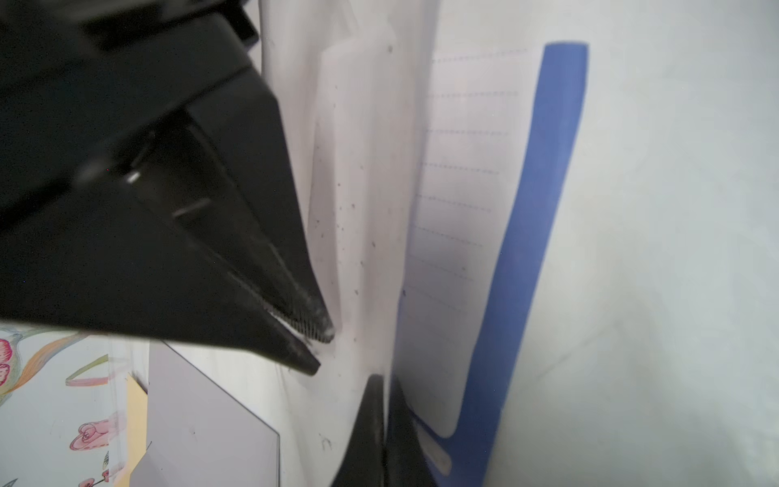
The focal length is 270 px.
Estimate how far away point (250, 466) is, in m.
0.160
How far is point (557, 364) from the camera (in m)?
0.069
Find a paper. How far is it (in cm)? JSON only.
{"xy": [483, 87], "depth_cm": 7.6}
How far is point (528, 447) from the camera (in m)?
0.073
